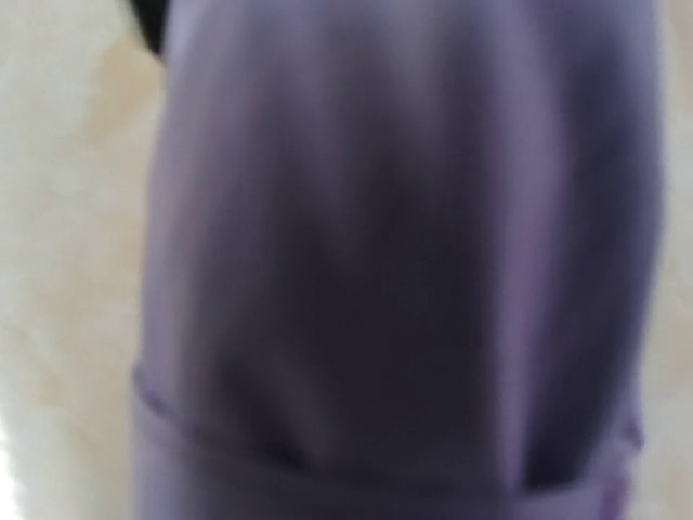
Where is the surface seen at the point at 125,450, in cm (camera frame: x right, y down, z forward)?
(-4.4, 3.9, 10.5)

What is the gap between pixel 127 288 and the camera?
109mm

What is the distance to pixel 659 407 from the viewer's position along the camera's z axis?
0.487 ft

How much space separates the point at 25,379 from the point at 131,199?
4.3 centimetres

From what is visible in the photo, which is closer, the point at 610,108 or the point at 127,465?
the point at 127,465

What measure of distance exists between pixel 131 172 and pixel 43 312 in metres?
0.034

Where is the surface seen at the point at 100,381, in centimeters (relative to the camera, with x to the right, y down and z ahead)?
(-4.9, 2.5, 10.5)

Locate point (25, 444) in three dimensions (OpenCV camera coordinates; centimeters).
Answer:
(-6.4, 3.7, 9.9)

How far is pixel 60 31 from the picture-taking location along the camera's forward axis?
0.357 feet

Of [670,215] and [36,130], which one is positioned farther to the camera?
[670,215]

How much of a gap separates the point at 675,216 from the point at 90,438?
0.567 feet

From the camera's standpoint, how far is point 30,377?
0.101m

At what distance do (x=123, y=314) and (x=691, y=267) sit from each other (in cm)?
16.4

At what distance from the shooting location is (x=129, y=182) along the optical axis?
0.111m

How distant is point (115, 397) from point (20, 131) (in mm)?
59

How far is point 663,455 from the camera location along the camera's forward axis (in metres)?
0.147

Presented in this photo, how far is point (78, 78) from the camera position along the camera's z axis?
10.9 cm

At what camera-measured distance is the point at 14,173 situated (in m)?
0.104

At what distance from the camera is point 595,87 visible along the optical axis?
14.7 cm

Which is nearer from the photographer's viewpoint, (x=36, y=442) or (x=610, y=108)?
(x=36, y=442)

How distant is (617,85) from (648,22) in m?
0.036
